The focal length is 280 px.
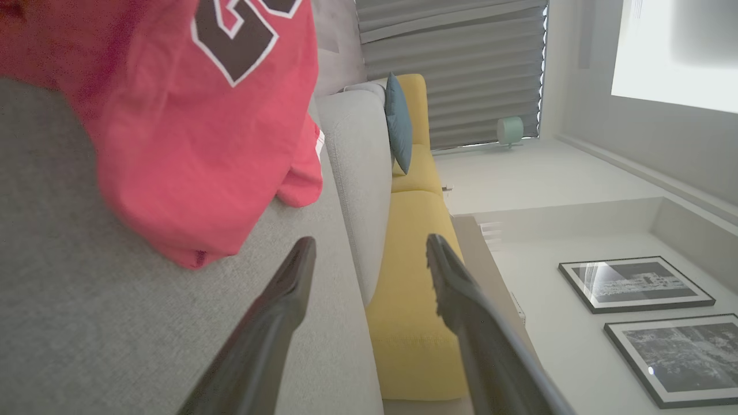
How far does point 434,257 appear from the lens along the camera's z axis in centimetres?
9.3

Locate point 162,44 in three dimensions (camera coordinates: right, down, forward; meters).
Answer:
(-0.064, -0.055, 0.085)

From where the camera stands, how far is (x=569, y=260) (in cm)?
181.5

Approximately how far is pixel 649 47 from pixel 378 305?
10.089ft

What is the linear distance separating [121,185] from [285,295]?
0.070 meters

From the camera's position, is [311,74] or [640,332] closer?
[311,74]

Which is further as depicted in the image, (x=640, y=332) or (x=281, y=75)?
(x=640, y=332)

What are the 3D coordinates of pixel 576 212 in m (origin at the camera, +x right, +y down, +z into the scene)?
(1.453, -0.056, 1.942)

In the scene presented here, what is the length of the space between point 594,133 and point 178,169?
12.305ft

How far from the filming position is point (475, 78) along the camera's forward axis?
3333 mm

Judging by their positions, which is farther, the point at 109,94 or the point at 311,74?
the point at 311,74

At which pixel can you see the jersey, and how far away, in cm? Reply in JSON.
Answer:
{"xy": [191, 126], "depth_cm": 13.9}

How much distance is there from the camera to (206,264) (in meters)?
0.159

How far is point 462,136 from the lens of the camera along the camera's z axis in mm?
3649

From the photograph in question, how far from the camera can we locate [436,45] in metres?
3.221

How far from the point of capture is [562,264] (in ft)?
5.750

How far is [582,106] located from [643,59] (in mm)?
798

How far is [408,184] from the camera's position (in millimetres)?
1837
